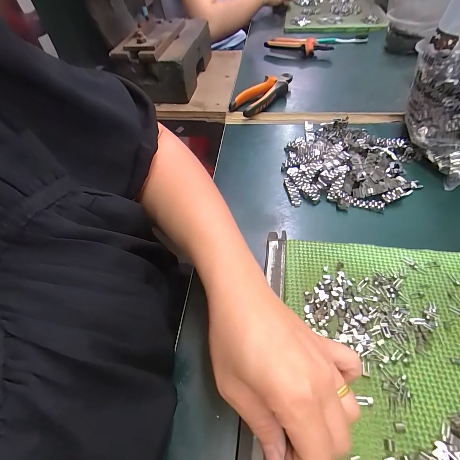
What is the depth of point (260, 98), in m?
0.47
